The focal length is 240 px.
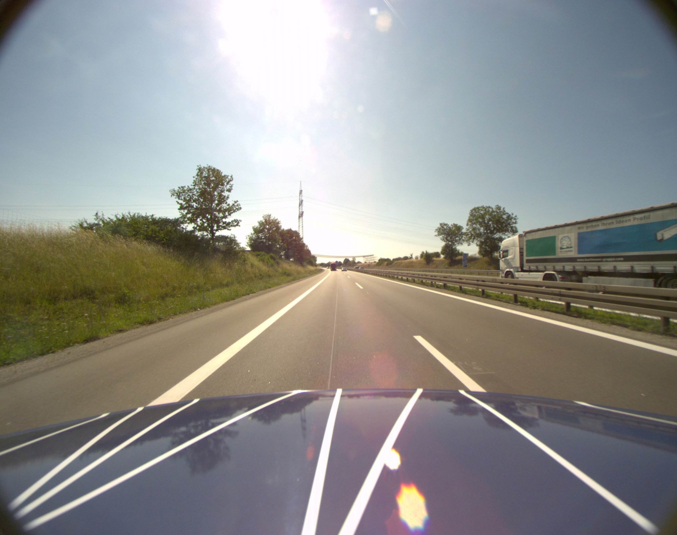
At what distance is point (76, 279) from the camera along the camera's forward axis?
28.9 ft

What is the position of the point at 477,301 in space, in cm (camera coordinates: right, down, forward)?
(596, 135, 1028)

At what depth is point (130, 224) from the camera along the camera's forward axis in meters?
17.2

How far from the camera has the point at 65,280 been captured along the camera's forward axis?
8.22m

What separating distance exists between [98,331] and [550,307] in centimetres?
1317

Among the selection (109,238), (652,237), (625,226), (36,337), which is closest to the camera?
(36,337)

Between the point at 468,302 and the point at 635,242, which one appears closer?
the point at 468,302

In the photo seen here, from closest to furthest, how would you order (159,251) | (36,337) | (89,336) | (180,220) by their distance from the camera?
(36,337)
(89,336)
(159,251)
(180,220)

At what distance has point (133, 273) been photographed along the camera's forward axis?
11292mm

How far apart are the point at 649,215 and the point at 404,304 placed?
1141 cm

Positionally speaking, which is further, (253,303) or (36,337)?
(253,303)

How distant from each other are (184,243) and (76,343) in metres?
15.0

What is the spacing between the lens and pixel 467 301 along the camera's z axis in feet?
33.6

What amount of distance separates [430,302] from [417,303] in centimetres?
75

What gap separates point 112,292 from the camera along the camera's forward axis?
31.4ft

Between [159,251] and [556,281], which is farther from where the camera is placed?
[159,251]

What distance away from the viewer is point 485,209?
37.7 meters

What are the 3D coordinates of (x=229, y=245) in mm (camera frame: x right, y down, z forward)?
(-10955, -2474, 23657)

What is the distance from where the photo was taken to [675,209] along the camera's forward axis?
9.47 meters

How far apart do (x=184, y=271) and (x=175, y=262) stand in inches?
44.5

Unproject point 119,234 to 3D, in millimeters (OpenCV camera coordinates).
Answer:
(-14509, -2344, 15667)

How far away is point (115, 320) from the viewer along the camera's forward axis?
8212mm

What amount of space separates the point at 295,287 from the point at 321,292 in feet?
20.5
